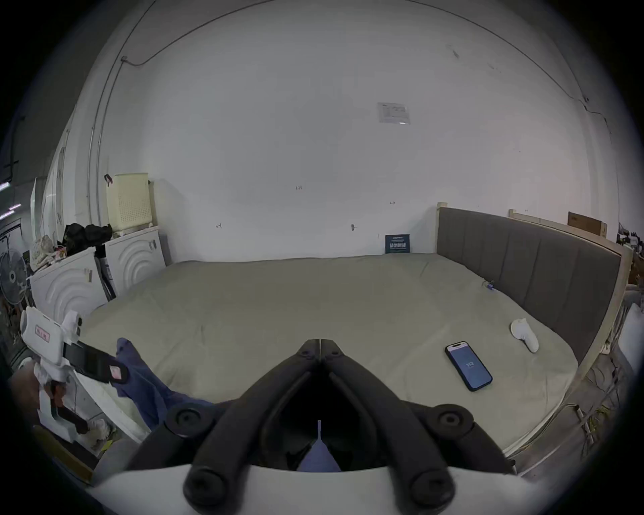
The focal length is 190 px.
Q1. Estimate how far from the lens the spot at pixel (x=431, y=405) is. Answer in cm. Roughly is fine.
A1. about 26 cm

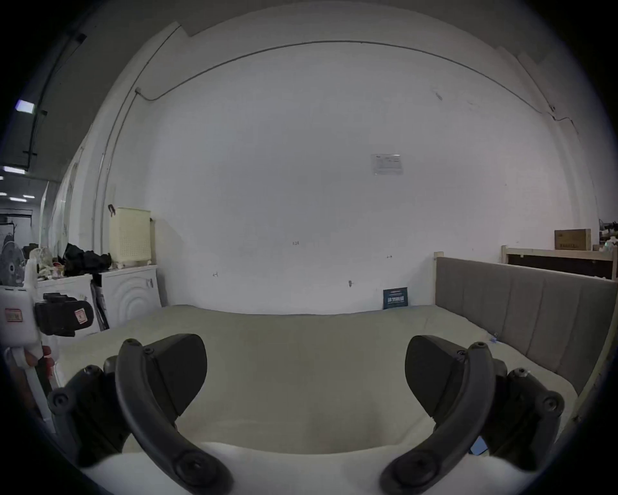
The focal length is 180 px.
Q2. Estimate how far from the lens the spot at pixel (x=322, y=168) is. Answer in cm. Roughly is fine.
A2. about 119 cm

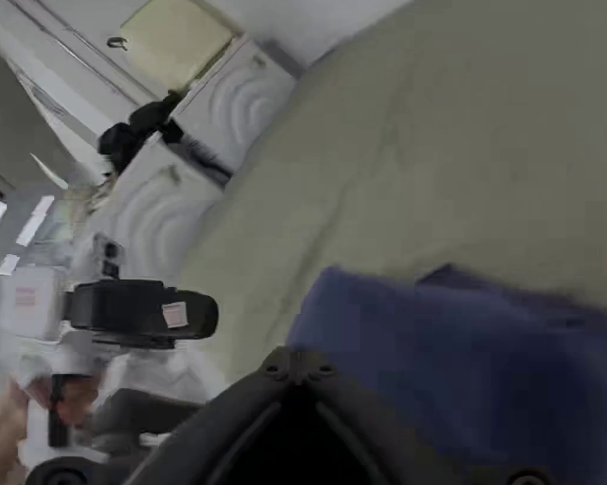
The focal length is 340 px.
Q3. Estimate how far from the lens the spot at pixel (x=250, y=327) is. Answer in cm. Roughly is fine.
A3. about 44 cm

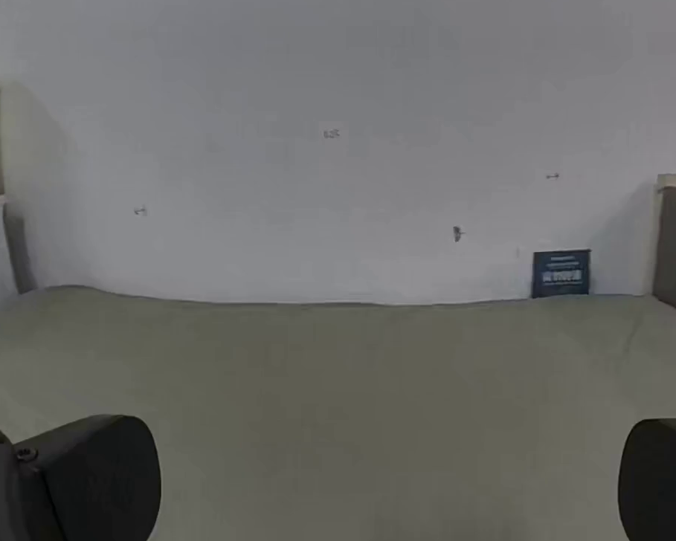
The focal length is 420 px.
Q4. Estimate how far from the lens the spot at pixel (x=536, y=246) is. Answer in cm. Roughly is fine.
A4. about 111 cm

